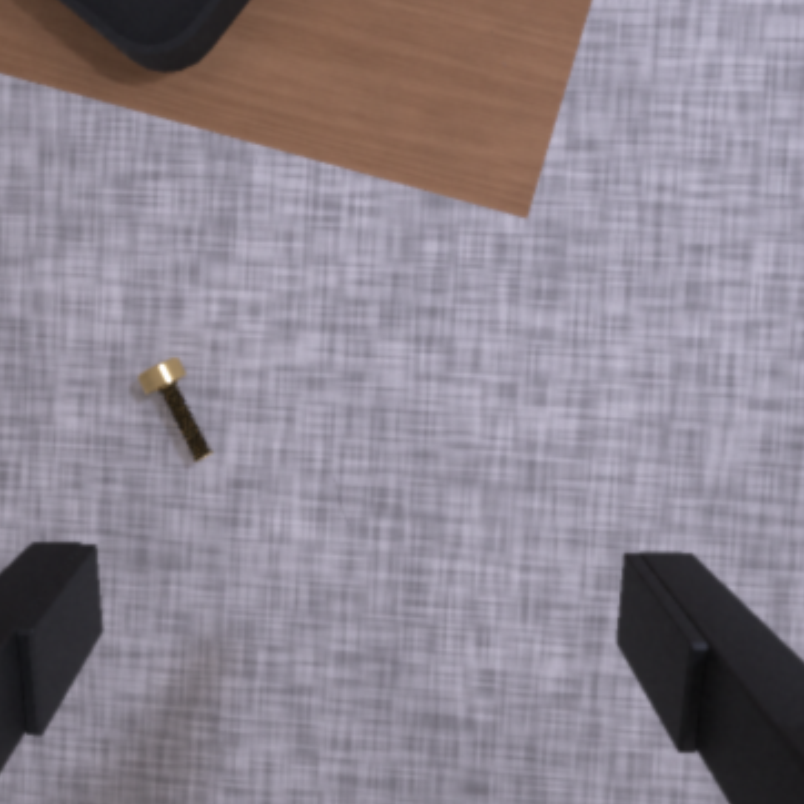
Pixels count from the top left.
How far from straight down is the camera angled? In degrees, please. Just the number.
7

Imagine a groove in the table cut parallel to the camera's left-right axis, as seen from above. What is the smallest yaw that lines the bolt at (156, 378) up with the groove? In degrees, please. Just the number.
63

